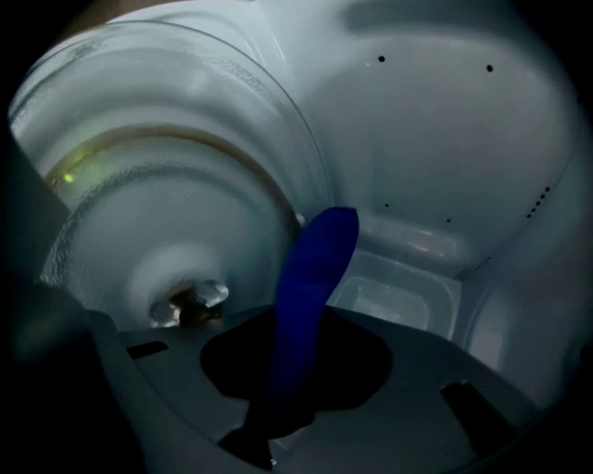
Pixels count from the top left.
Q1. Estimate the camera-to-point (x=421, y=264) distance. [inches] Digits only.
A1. 5.1

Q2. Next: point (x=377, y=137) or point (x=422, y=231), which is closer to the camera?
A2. point (x=377, y=137)

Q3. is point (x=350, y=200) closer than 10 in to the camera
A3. yes

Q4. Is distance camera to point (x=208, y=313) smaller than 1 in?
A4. no

